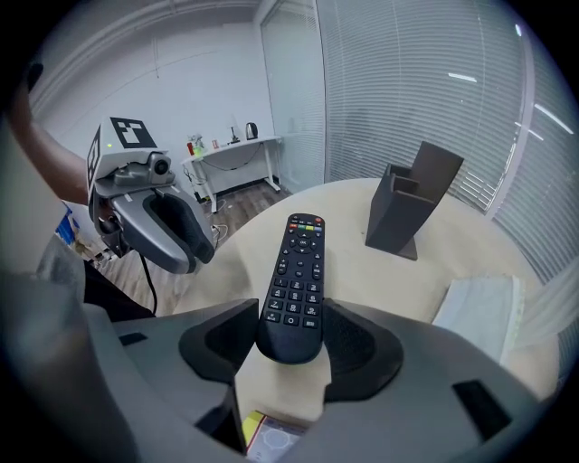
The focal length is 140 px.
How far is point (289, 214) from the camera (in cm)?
28.8
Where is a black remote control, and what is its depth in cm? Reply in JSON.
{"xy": [290, 322], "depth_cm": 8.7}
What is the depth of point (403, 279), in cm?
15.6
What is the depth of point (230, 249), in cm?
23.1
